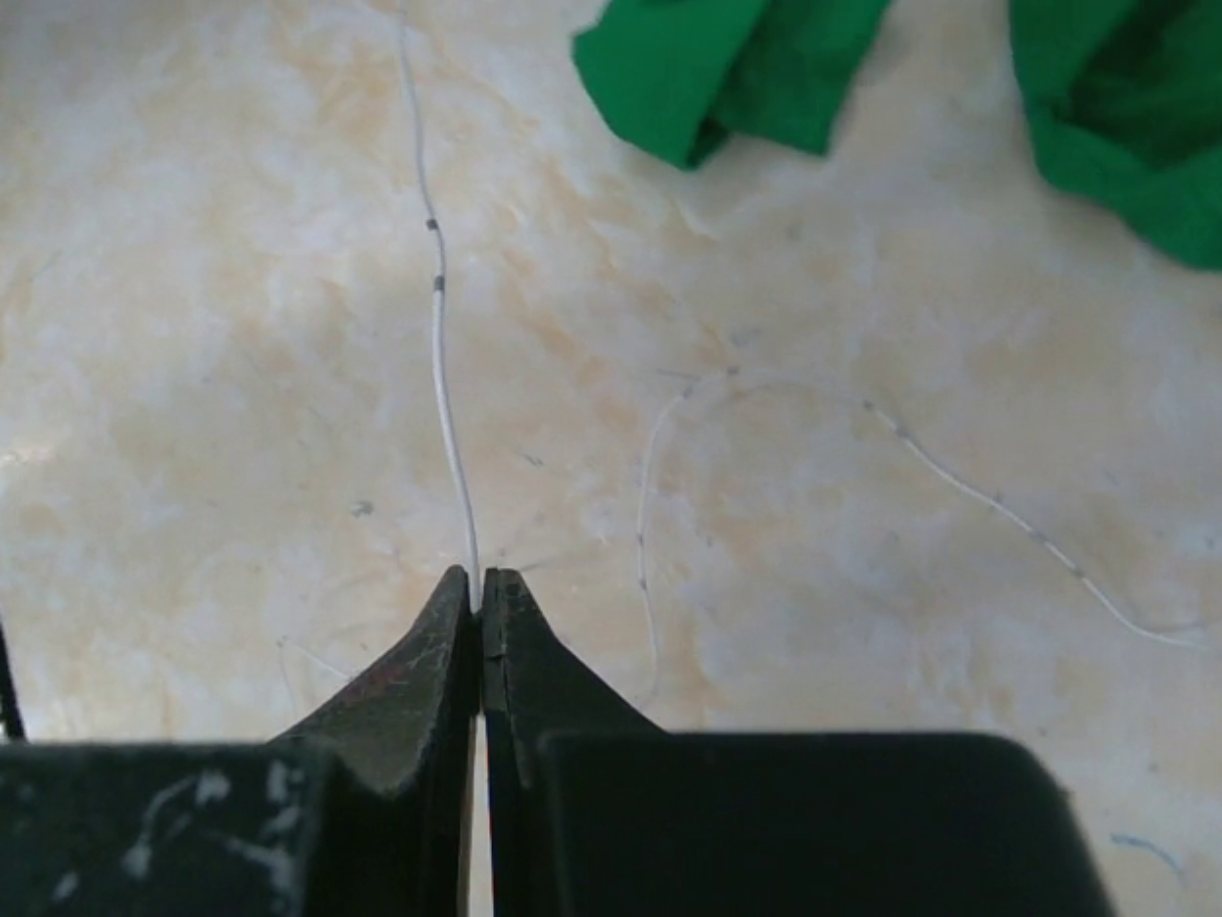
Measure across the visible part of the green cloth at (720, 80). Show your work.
True span ≈ 8.6 cm
Edge pixels: (582, 80), (850, 80)
Apparent span = 850 − 582 = 268 px
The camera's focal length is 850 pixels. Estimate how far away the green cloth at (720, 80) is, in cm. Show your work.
Distance = focal length × true span ÷ apparent span = 850 × 8.6 ÷ 268 = 27.3 cm
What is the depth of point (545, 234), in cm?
30.0
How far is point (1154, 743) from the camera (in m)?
0.239
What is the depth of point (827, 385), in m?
0.270
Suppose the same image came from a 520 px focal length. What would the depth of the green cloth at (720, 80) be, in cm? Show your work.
Distance = focal length × true span ÷ apparent span = 520 × 8.6 ÷ 268 = 16.7 cm
